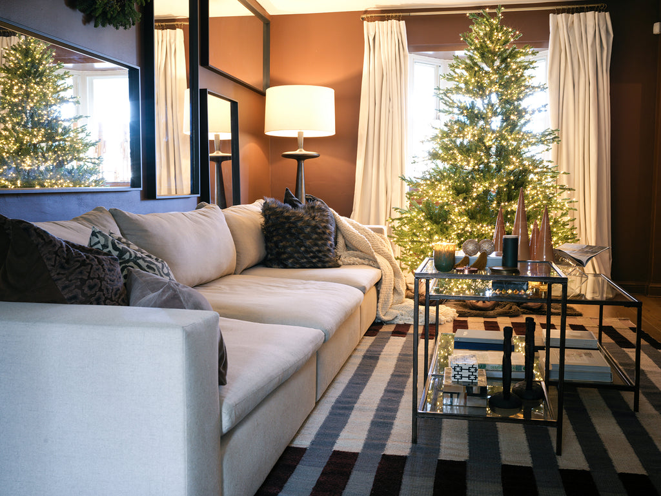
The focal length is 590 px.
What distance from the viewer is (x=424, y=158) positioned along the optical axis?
15.1 feet

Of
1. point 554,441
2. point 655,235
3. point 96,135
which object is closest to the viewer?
point 554,441

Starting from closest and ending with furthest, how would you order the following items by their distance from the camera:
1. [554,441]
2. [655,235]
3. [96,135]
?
[554,441], [96,135], [655,235]

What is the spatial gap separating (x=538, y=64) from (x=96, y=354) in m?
5.28

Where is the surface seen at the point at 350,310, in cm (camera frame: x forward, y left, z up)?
(273, -9, -29)

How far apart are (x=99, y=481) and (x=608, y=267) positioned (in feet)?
15.7

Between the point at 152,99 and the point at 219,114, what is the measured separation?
3.35 feet

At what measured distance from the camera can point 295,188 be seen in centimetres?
547

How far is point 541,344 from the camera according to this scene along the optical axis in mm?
2604

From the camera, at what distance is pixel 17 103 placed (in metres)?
2.23

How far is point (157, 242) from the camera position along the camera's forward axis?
98.0 inches

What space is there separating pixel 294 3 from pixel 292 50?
438mm

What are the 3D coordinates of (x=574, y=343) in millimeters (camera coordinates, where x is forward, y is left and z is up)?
(2541, -1061, -415)

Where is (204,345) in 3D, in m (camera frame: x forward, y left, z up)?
(1.29, 0.28, -0.22)

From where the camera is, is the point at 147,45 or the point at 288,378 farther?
the point at 147,45

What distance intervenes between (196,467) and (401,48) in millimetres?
4707

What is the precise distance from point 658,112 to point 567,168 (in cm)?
85

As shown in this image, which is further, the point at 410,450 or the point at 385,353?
the point at 385,353

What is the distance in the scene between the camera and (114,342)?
1.27 metres

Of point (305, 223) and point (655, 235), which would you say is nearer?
point (305, 223)

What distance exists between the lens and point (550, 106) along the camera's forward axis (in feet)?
16.7

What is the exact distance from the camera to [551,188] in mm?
4395

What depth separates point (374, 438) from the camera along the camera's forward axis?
2.05 meters
